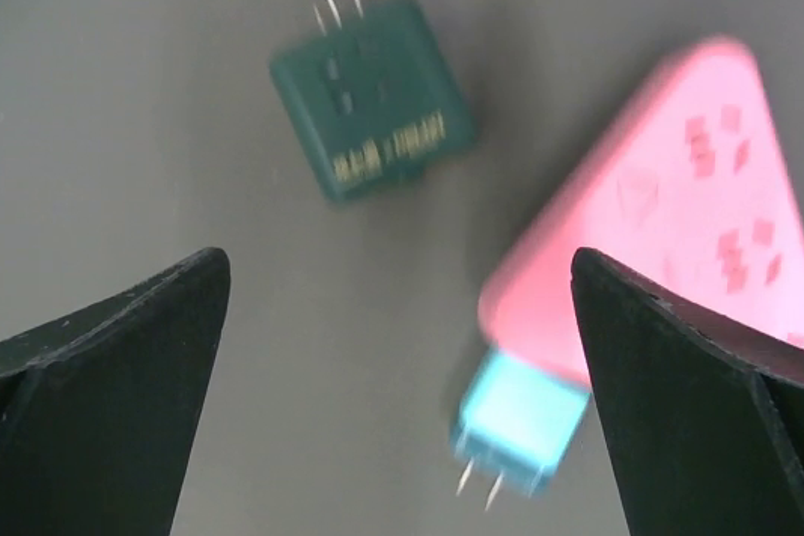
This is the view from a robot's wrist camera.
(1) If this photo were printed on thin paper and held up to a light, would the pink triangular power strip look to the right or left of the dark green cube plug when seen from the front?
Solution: right
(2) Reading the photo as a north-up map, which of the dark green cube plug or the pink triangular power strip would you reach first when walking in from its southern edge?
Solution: the pink triangular power strip
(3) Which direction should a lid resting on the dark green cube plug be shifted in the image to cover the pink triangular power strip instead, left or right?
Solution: right
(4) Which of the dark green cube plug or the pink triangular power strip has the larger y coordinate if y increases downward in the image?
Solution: the pink triangular power strip
